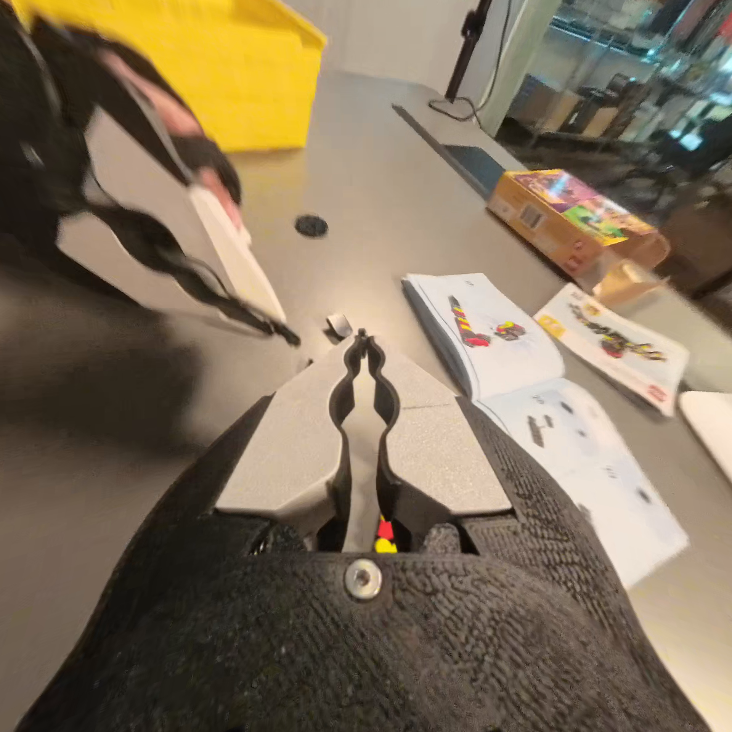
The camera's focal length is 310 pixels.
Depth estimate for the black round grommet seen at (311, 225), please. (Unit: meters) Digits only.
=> 0.307
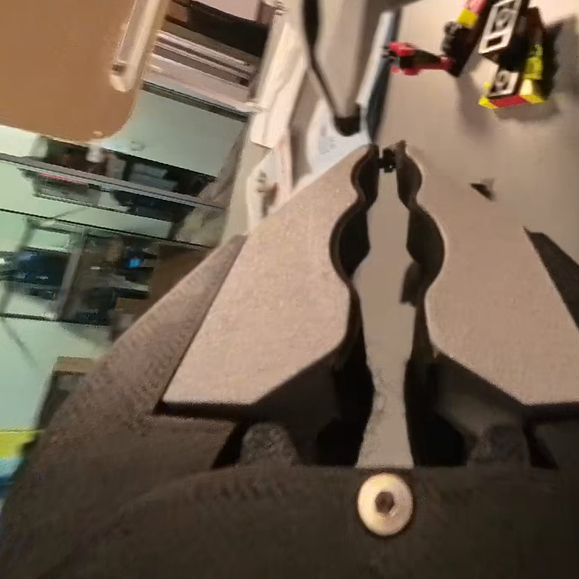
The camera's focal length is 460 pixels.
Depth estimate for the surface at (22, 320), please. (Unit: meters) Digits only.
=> 5.656
